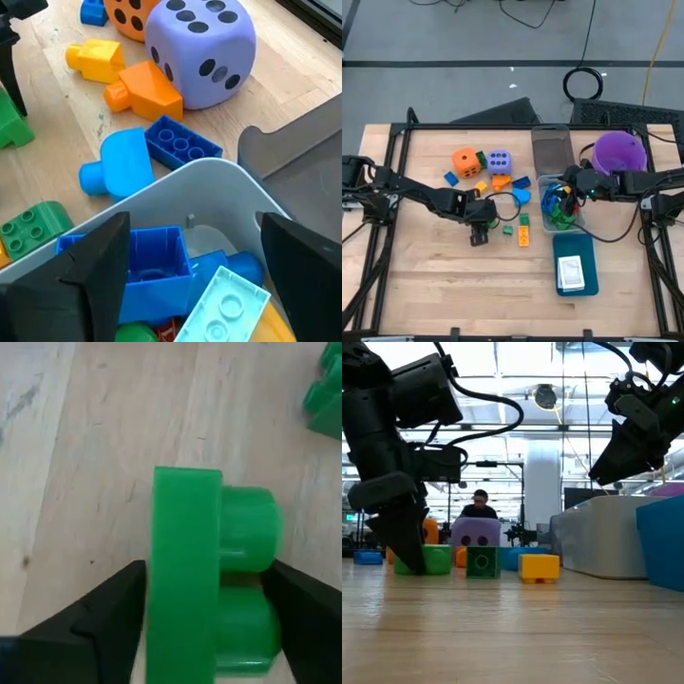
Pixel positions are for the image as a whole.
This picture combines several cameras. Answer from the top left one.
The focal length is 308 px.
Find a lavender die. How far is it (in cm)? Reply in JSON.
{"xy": [202, 47], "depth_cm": 24.5}
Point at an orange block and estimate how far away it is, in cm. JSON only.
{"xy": [143, 93], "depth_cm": 27.7}
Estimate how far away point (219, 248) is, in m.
0.226
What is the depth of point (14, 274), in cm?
15.0
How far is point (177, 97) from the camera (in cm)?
27.4
